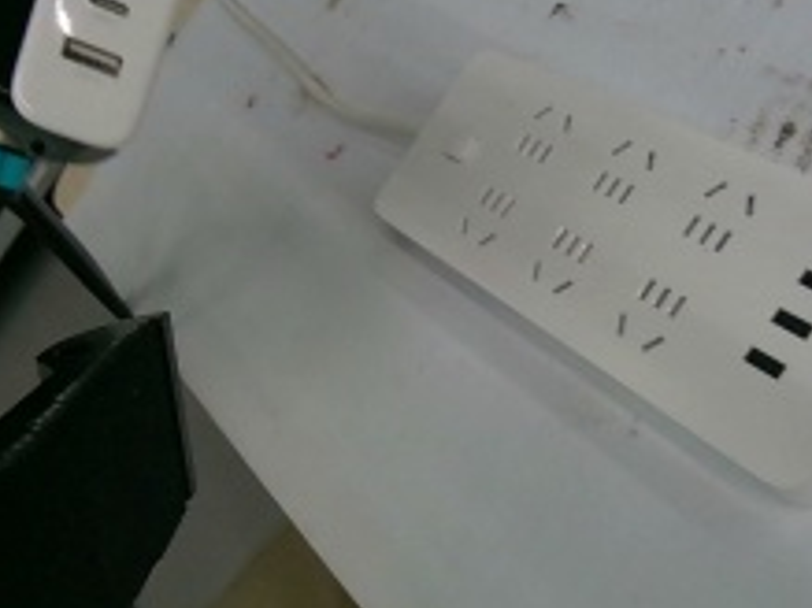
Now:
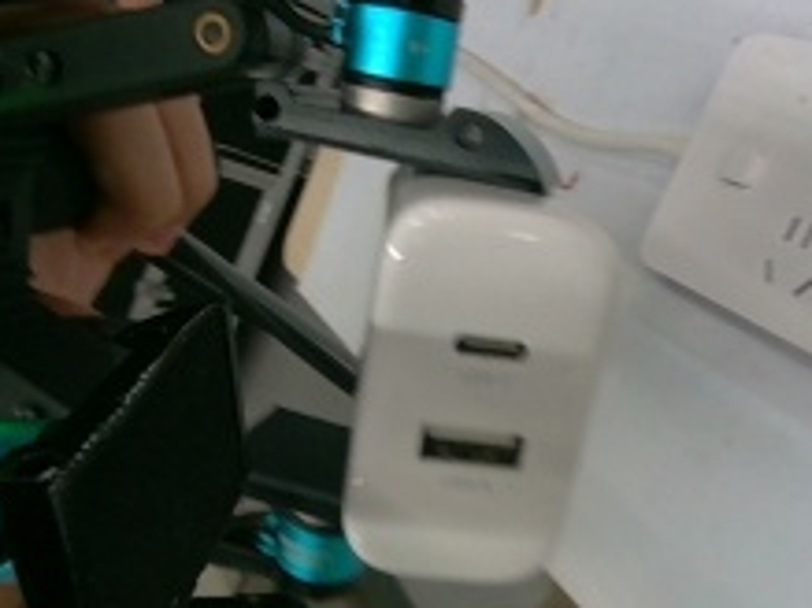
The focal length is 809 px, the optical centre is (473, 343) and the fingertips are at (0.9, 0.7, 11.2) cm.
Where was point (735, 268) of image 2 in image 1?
[442, 222]
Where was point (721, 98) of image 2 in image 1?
[455, 93]
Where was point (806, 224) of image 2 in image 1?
[497, 193]
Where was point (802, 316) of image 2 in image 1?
[482, 262]
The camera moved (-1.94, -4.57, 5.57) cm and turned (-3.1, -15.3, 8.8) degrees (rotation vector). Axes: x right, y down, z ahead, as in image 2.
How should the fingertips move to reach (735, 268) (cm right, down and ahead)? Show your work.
Match in image 1: (442, 222)
Lens distortion: small
Corrected for the turn = (442, 222) rotated by (3.1, 15.3, -8.8) degrees = (639, 163)
Parallax in y = 163 − 268 = -105 px
Pixels from centre = 163 − 343 = -180 px
Depth = (focal length × move down − pixels from centre × move ahead) / parallax = (809 × (-4.57) − (-180) × 5.57) / (-105) = (-3697.13 − (-1002.6)) / (-105) = -2694.53 / (-105) = 25.7 cm
Right of the camera = (x − centre x) × depth / focal length = (735 − 473) × 25.7 / 809 = 8.3 cm
Down from the camera = (y − centre y) × depth / focal length = (268 − 343) × 25.7 / 809 = -2.4 cm
From the fingertips = (right, down, depth) − fingertips = (8.3, -2.4, 25.7) − (0.9, 0.7, 11.2) = (7.4, -3.1, 14.5) cm
Would the fingertips close on that exact spot? no
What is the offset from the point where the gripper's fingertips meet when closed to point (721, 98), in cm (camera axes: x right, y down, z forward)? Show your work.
Match in image 1: (455, 93)
Lens distortion: small
Corrected for the turn = (455, 93) rotated by (3.1, 15.3, -8.8) degrees = (632, 26)
Parallax in x = 632 − 721 = -89 px
Pixels from centre = 632 − 473 = 159 px
Depth = (focal length × move right − pixels from centre × move ahead) / parallax = (809 × (-1.94) − 159 × 5.57) / (-89) = (-1569.46 − 885.63) / (-89) = -2455.09 / (-89) = 27.6 cm
Right of the camera = (x − centre x) × depth / focal length = (721 − 473) × 27.6 / 809 = 8.5 cm
Down from the camera = (y − centre y) × depth / focal length = (98 − 343) × 27.6 / 809 = -8.4 cm
From the fingertips = (right, down, depth) − fingertips = (8.5, -8.4, 27.6) − (0.9, 0.7, 11.2) = (7.6, -9.1, 16.4) cm
Would the fingertips close on that exact spot? no
